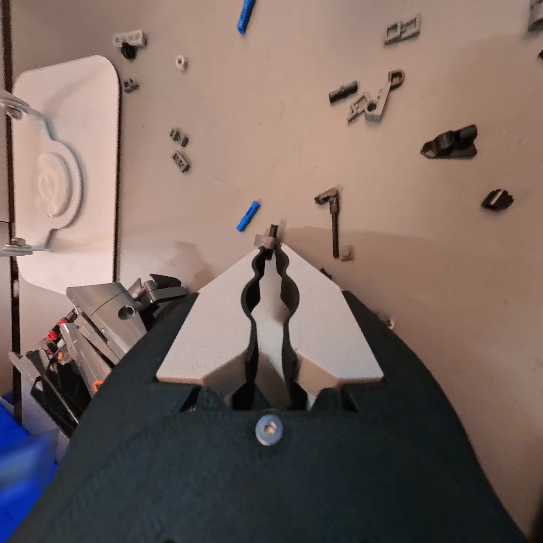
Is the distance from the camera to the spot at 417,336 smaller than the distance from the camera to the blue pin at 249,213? yes
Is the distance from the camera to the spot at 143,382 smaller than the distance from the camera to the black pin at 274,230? yes
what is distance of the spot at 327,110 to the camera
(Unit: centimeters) 14.0 centimeters
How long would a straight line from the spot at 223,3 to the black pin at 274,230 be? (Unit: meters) 0.162 meters
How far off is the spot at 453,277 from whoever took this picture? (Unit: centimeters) 12.4 centimeters
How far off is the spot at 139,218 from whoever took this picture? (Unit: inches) 8.1 inches
